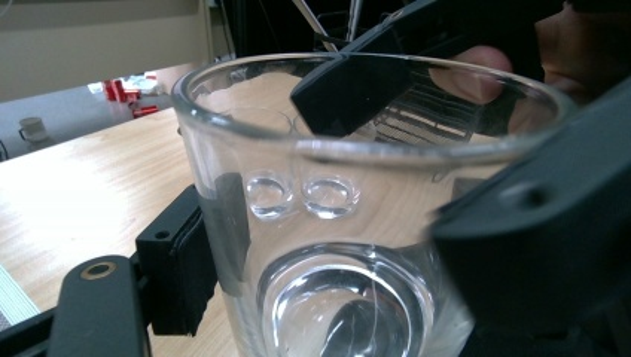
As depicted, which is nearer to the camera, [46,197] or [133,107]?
[46,197]

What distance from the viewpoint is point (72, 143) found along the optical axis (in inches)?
15.00

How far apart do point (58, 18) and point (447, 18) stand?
159.8 centimetres

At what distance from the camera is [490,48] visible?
0.355 ft

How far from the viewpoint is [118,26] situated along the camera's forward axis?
1.39 m

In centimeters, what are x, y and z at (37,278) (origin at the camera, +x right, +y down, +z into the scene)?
(-19.9, 7.2, 23.0)

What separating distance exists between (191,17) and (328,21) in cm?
156.2

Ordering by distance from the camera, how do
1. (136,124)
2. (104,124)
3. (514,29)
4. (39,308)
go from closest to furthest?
(514,29)
(39,308)
(136,124)
(104,124)

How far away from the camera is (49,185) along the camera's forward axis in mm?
316

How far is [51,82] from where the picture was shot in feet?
4.17

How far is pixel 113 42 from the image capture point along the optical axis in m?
1.40

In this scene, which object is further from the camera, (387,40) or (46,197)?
(46,197)

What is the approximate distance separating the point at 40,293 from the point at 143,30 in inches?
62.82

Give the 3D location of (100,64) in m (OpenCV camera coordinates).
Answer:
(-0.931, -0.494, 1.392)

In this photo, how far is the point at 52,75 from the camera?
4.147 feet

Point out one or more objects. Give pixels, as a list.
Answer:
- glass (350, 223)

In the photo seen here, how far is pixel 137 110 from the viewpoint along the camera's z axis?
74.39 inches
